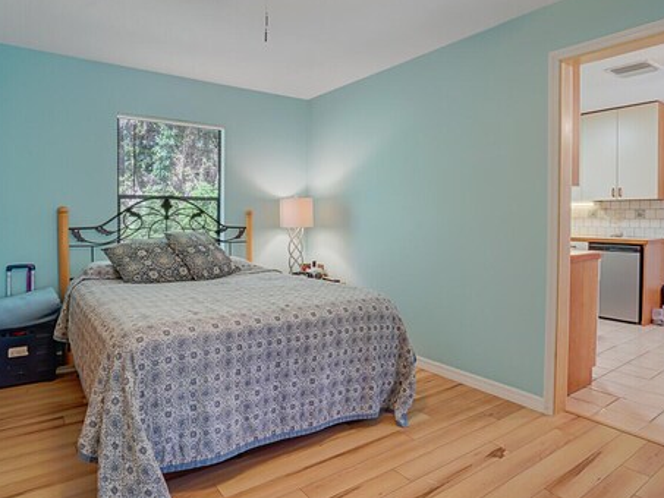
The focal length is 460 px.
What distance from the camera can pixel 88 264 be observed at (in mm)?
3926

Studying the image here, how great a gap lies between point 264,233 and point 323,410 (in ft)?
8.52

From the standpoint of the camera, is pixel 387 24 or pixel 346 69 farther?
pixel 346 69

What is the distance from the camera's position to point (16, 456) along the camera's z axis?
2.43 meters

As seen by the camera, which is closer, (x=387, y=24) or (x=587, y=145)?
(x=387, y=24)

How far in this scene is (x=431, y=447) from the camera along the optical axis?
2.40 meters

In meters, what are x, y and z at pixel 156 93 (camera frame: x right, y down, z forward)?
(-1.54, -1.39, 4.13)

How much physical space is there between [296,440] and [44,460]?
1199mm

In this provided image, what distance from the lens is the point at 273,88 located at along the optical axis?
4.56 m

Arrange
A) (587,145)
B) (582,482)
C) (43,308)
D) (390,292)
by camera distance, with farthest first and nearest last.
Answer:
(587,145)
(390,292)
(43,308)
(582,482)

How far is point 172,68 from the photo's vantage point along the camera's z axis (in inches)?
156

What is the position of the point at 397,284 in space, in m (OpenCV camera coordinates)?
(0.58, 0.30, 3.95)

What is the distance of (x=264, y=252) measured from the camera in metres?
4.80

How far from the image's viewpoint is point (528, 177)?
2.79 meters

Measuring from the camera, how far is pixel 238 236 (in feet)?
15.2

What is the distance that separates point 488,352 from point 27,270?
11.4 ft

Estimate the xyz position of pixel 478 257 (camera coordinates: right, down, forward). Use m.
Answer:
(1.03, 0.05, 3.17)

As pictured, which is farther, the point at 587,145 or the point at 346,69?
the point at 587,145

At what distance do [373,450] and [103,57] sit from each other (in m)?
3.54

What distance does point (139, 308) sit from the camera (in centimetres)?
242

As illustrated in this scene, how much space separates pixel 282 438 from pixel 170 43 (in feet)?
9.26

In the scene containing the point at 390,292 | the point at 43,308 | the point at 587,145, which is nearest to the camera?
the point at 43,308

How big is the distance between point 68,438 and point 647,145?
18.8 feet
